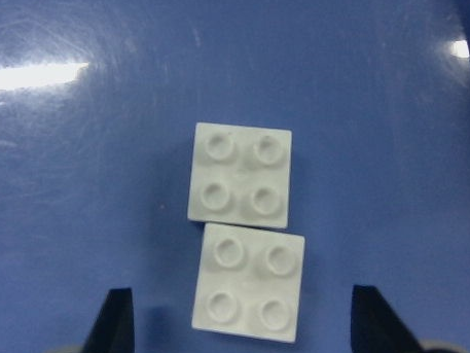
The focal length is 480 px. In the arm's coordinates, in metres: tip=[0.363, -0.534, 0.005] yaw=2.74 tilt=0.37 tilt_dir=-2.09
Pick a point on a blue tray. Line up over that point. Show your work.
Blue tray: at (60, 197)
Where the gripper would land: (240, 308)
Gap right in the image ≈ -0.063 m
Gap up in the image ≈ 0.038 m
Image right, in the arm's axes = (cos(yaw), sin(yaw)) = (cos(2.74), sin(2.74)) = (-0.920, 0.391)
Image up, in the arm's axes = (-sin(yaw), cos(yaw)) = (-0.391, -0.920)
Move = gap right × image right + gap up × image up = -0.063 × (-0.920, 0.391) + 0.038 × (-0.391, -0.920) = (0.043, -0.060) m
Target = tip + move = (0.363, -0.534) + (0.043, -0.060) = (0.406, -0.594) m
Distance to move = √(0.043² + (-0.060)²) = 0.074 m
Lined up before moving (within 0.02 m)? 0.074 ≥ 0.02, so no
